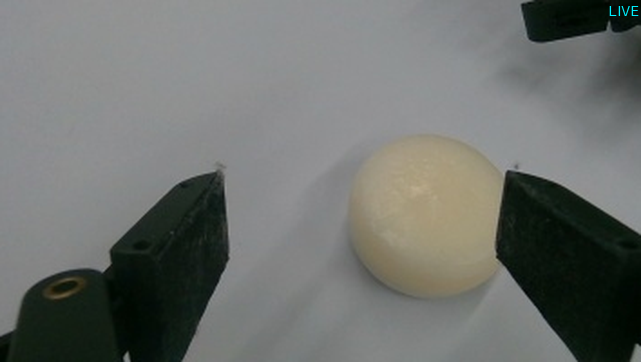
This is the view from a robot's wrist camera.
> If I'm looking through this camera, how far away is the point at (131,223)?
18.0 cm
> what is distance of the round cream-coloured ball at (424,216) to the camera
14.7 cm
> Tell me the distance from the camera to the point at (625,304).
6.6 cm
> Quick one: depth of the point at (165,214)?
7.8 cm
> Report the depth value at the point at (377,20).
26.5 cm
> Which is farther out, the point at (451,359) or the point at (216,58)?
The point at (216,58)
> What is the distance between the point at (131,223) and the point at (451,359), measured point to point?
14.9 cm
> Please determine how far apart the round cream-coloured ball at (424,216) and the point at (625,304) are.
8.3 cm
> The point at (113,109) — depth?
21.6 cm
